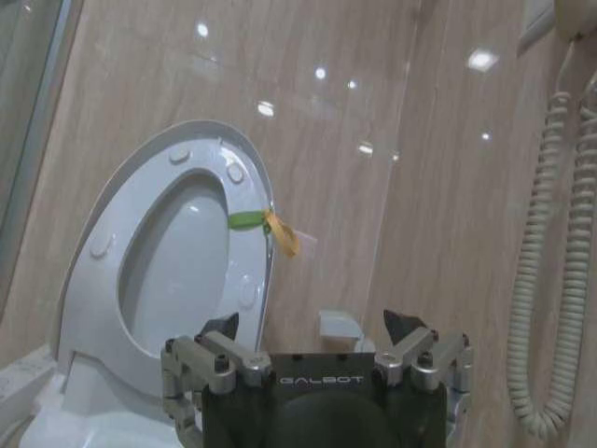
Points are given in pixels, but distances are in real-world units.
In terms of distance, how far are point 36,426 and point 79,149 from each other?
63.8 centimetres

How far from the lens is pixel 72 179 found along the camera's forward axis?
37.06 inches

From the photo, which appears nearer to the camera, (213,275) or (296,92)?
(213,275)

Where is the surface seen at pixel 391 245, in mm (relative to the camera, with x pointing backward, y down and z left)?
(-857, 35, -254)

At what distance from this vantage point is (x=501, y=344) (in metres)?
0.386

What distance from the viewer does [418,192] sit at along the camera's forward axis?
74.2 cm

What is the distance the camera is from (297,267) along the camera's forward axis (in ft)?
3.175

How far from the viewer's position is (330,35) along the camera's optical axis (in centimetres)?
100.1

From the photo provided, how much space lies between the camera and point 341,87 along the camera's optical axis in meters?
0.996

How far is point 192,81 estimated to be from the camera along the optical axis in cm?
96.3

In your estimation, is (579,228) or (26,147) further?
(26,147)

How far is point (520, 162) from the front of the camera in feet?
1.385

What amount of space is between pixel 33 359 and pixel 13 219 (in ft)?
1.538

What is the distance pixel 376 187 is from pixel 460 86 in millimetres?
383

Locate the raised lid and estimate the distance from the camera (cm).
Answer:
(168, 267), 65.5 cm

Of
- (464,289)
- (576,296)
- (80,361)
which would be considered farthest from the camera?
(80,361)

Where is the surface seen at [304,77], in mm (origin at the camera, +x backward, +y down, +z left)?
(-986, -368, -10)

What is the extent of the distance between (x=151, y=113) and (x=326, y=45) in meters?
0.587
